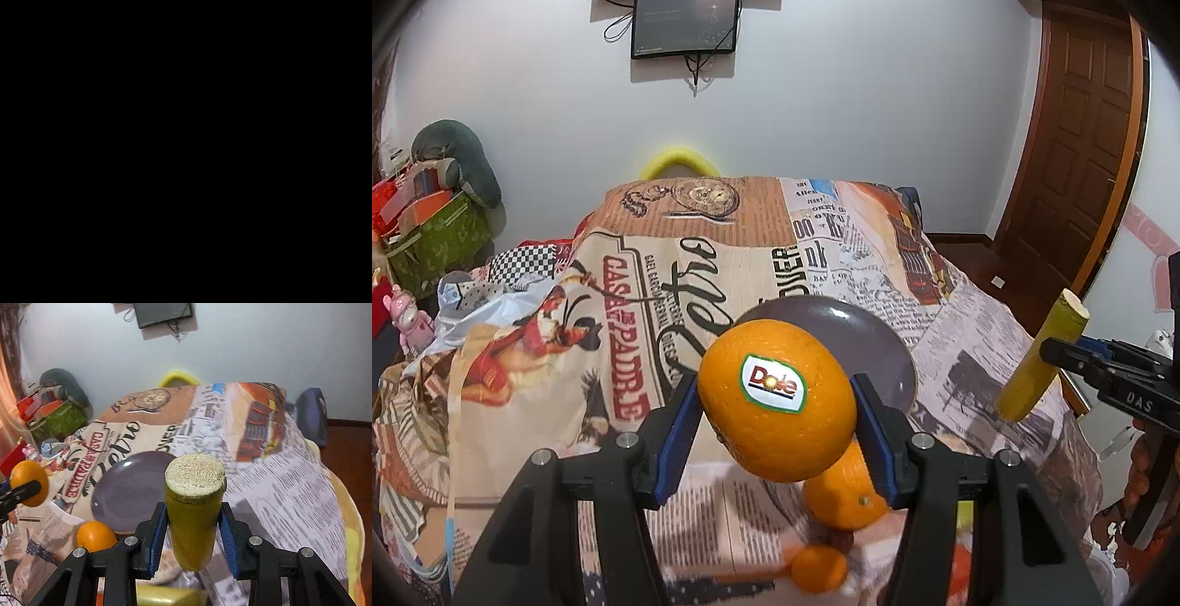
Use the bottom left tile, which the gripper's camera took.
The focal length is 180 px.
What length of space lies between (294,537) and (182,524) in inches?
7.90

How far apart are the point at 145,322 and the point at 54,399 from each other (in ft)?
3.40

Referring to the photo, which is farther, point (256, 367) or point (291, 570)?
point (256, 367)

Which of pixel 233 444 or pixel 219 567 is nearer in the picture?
pixel 219 567

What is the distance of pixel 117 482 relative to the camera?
13.52 inches

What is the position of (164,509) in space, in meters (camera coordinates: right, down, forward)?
(-0.014, 0.034, 0.105)

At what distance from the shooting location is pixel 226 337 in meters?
1.04

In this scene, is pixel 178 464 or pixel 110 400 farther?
pixel 110 400

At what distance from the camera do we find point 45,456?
63.2 cm

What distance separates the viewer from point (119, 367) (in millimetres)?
1274

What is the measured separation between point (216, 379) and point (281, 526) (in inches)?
49.25

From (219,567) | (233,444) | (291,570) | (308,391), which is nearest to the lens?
(291,570)

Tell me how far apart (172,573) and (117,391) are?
154.0 cm

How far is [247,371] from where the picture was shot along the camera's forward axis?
1.17 meters

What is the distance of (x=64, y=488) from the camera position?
13.60 inches

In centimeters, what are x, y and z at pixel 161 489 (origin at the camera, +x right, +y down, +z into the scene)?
(-4.4, 6.2, 31.0)

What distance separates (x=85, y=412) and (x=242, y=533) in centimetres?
189.7

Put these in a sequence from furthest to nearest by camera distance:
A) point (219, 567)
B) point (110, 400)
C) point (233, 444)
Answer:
point (110, 400), point (233, 444), point (219, 567)

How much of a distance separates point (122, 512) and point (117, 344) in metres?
1.39

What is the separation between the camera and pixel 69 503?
0.33m

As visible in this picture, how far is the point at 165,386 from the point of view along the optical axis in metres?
1.32

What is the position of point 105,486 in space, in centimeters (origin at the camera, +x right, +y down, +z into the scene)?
(-16.8, 6.4, 33.5)

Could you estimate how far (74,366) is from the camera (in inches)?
49.76
